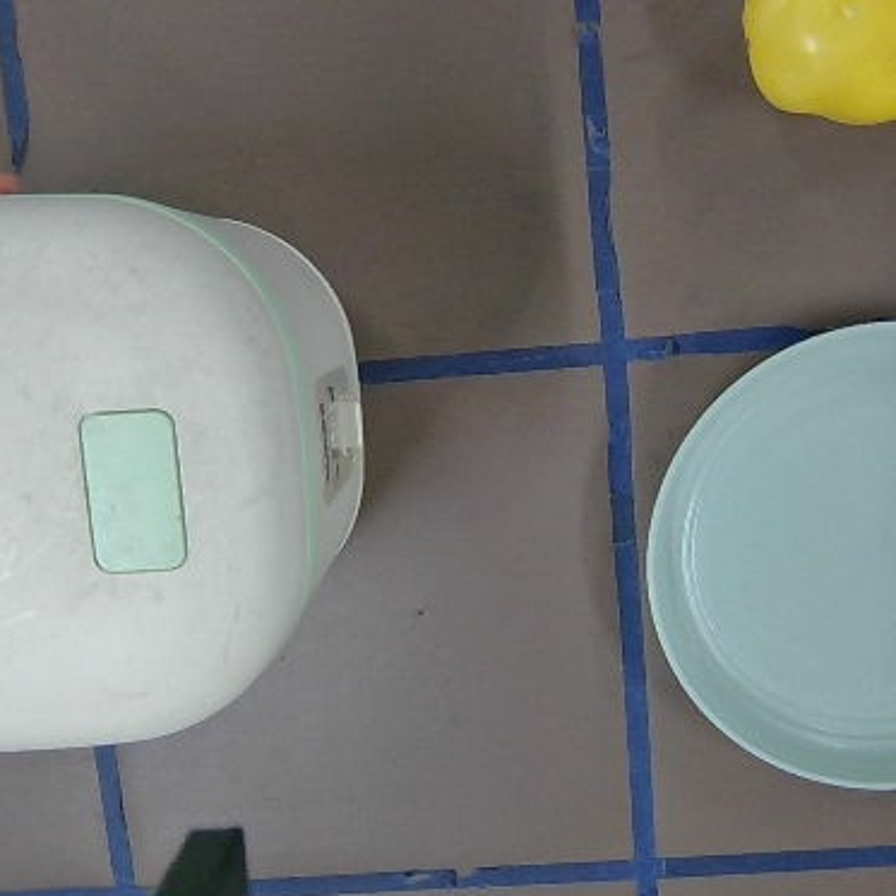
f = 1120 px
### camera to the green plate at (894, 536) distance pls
48.2 centimeters

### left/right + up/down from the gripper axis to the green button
left by 11.4 centimeters / up by 4.1 centimeters

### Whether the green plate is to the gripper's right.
yes

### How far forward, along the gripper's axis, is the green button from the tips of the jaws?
15.1 centimeters

